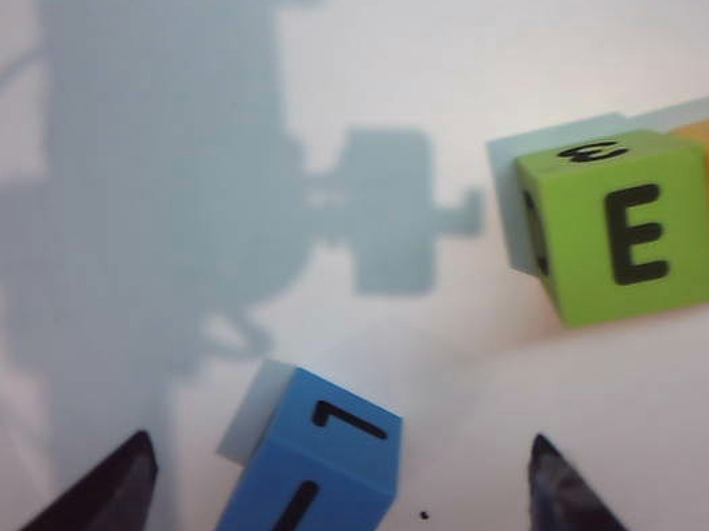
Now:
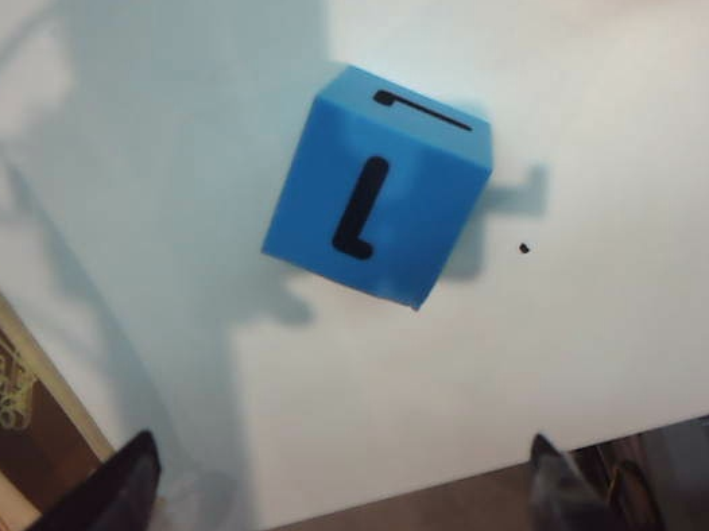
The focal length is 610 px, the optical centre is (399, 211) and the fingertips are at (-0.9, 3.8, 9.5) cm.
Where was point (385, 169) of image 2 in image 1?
[314, 491]
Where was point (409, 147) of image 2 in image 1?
[334, 477]
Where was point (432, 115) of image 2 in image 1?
[356, 425]
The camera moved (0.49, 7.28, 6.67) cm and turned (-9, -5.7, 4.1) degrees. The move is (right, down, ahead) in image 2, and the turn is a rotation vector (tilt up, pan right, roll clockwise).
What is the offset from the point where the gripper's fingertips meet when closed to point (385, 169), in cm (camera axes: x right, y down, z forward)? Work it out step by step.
Match in image 1: (314, 491)
Lens distortion: small
Without the rotation = (314, 491) rotated by (9, 5.7, -4.1) degrees = (394, 383)
Parallax in y = 383 - 169 = 214 px
Pixels from centre = 383 - 211 = 172 px
Depth = (focal length * move down - pixels from centre * move ahead) / parallax = (610 * 7.28 - 172 * 6.67) / 214 = (4440.8 - 1147.24) / 214 = 3293.56 / 214 = 15.4 cm
Right of the camera = (x - centre x) * depth / focal length = (385 - 399) * 15.4 / 610 = -0.4 cm
Down from the camera = (y - centre y) * depth / focal length = (169 - 211) * 15.4 / 610 = -1.1 cm
From the fingertips = (right, down, depth) - fingertips = (-0.4, -1.1, 15.4) - (-0.9, 3.8, 9.5) = (0.5, -4.9, 5.9) cm
Between the fingers? no
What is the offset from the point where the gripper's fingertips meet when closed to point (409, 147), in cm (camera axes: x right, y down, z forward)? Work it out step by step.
Match in image 1: (334, 477)
Lens distortion: small
Without the rotation = (334, 477) rotated by (9, 5.7, -4.1) degrees = (412, 370)
Parallax in y = 370 - 147 = 223 px
Pixels from centre = 370 - 211 = 159 px
Depth = (focal length * move down - pixels from centre * move ahead) / parallax = (610 * 7.28 - 159 * 6.67) / 223 = (4440.8 - 1060.53) / 223 = 3380.27 / 223 = 15.2 cm
Right of the camera = (x - centre x) * depth / focal length = (409 - 399) * 15.2 / 610 = 0.2 cm
Down from the camera = (y - centre y) * depth / focal length = (147 - 211) * 15.2 / 610 = -1.6 cm
From the fingertips = (right, down, depth) - fingertips = (0.2, -1.6, 15.2) - (-0.9, 3.8, 9.5) = (1.1, -5.4, 5.7) cm
Between the fingers? no
